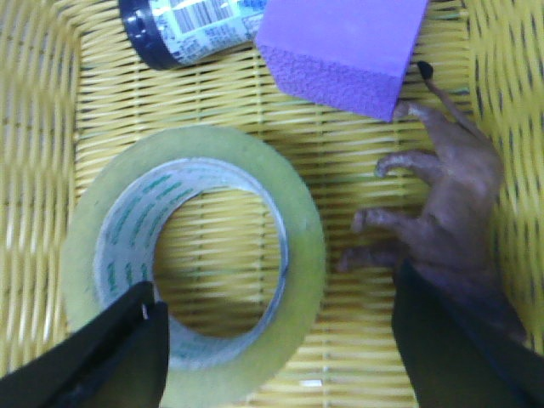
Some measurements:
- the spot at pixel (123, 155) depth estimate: 0.186m
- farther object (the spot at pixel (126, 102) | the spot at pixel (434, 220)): the spot at pixel (126, 102)
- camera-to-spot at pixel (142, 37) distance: 0.209m
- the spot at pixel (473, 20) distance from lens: 0.215m
